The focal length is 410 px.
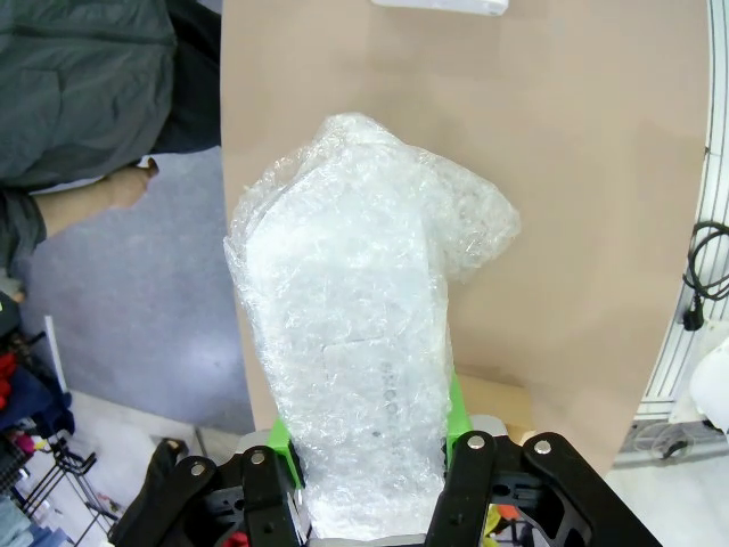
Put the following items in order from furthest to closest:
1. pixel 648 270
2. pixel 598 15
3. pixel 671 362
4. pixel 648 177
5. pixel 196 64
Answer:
pixel 671 362 → pixel 196 64 → pixel 648 270 → pixel 648 177 → pixel 598 15

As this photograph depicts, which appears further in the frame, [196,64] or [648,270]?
[196,64]

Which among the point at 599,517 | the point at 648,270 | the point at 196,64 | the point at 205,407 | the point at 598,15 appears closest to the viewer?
the point at 599,517

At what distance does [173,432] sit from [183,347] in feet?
2.18

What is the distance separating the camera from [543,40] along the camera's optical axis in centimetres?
36.6

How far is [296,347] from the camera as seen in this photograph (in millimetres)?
105

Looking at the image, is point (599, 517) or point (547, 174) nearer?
point (599, 517)

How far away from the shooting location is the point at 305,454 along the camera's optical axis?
117 millimetres

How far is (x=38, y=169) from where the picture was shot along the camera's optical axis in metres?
0.41

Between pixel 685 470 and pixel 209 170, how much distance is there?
2.47m

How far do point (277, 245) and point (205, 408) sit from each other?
83.45 inches

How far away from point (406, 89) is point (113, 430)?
2760mm

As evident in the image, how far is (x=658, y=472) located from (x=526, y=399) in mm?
1613

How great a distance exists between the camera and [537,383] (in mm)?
522

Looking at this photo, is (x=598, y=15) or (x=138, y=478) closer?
(x=598, y=15)

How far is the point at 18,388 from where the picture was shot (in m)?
1.87

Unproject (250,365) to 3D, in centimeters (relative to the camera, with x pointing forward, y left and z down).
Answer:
(58.5, 17.3, 12.5)

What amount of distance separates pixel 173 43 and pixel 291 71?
0.26m

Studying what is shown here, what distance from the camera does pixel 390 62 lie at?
40.3 cm

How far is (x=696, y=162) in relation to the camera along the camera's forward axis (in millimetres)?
378

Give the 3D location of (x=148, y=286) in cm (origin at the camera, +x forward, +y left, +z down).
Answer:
(171.5, 100.1, 3.0)

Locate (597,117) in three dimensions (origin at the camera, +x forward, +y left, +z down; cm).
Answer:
(38.7, -25.6, -18.0)

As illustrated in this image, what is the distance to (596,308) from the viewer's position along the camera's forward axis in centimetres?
46.9
